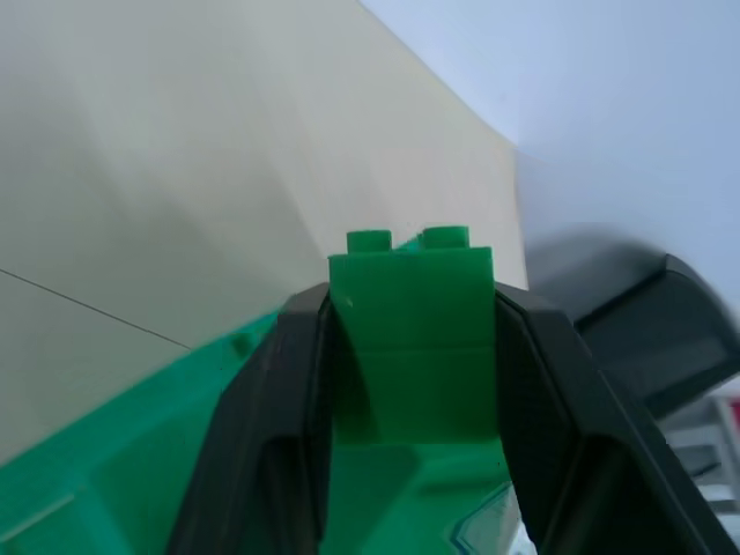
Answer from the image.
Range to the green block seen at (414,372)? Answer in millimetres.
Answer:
79 millimetres
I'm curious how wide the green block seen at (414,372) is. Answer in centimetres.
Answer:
2.6 centimetres
